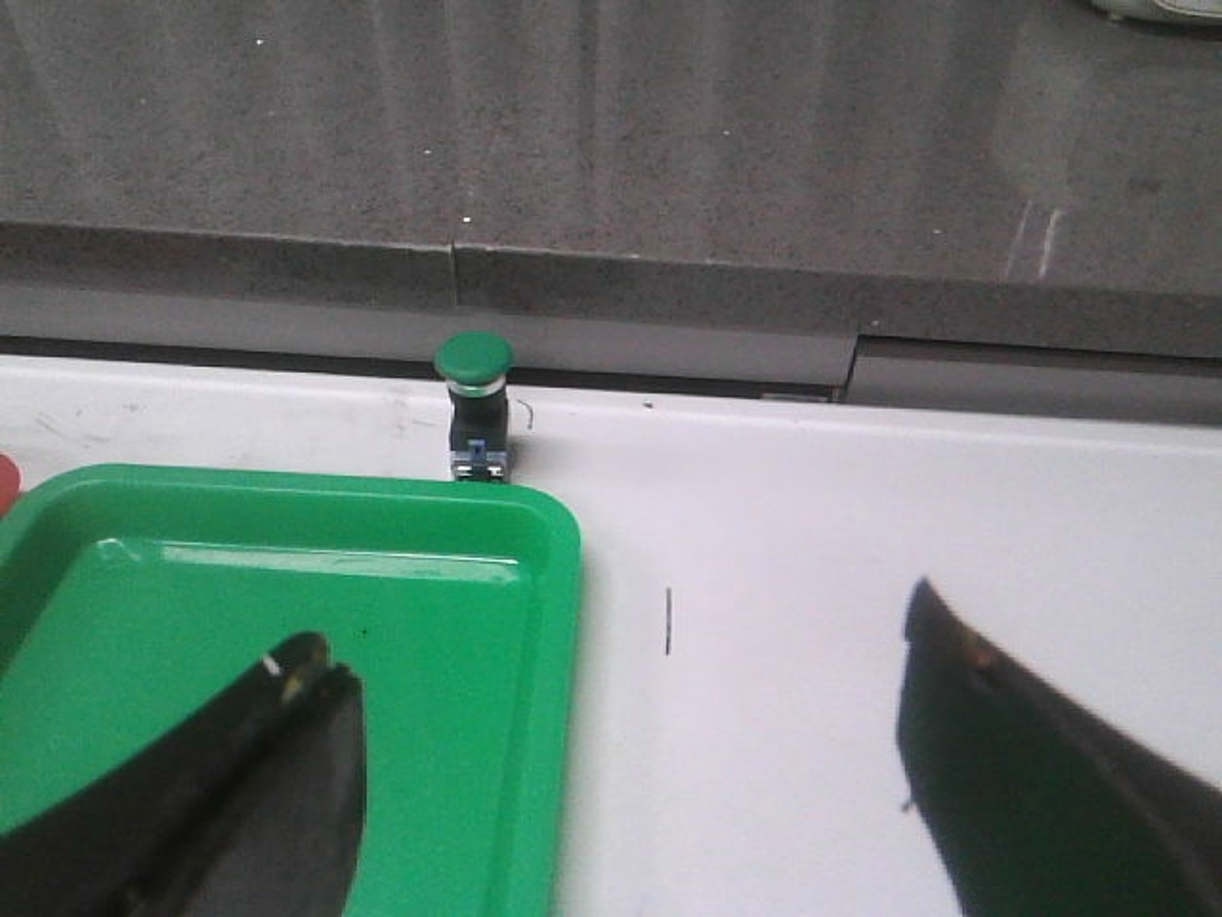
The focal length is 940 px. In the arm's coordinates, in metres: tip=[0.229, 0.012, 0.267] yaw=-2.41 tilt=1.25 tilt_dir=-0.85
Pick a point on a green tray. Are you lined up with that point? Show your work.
Green tray: at (149, 581)
Spot straight below the gripper: below the image
Gap right in the image ≈ -0.216 m
Gap up in the image ≈ 0.230 m
Image right, in the arm's axes = (cos(yaw), sin(yaw)) = (cos(-2.41), sin(-2.41)) = (-0.744, -0.668)
Image up, in the arm's axes = (-sin(yaw), cos(yaw)) = (0.668, -0.744)
Move = gap right · image right + gap up · image up = -0.216 · (-0.744, -0.668) + 0.230 · (0.668, -0.744) = (0.314, -0.027) m
Target = tip + move = (0.229, 0.012) + (0.314, -0.027) = (0.543, -0.015) m
Distance to move = √(0.314² + (-0.027)²) = 0.315 m
Lined up (within 0.02 m)? 0.315 ≥ 0.02, so no
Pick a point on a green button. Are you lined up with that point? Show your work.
Green button: at (472, 358)
Spot straight below the gripper: below the image
Gap right in the image ≈ -0.068 m
Gap up in the image ≈ 0.307 m
Image right, in the arm's axes = (cos(yaw), sin(yaw)) = (cos(-2.41), sin(-2.41)) = (-0.744, -0.668)
Image up, in the arm's axes = (-sin(yaw), cos(yaw)) = (0.668, -0.744)
Move = gap right · image right + gap up · image up = -0.068 · (-0.744, -0.668) + 0.307 · (0.668, -0.744) = (0.256, -0.183) m
Target = tip + move = (0.229, 0.012) + (0.256, -0.183) = (0.485, -0.171) m
Distance to move = √(0.256² + (-0.183)²) = 0.315 m
Lined up (within 0.02 m)? 0.315 ≥ 0.02, so no
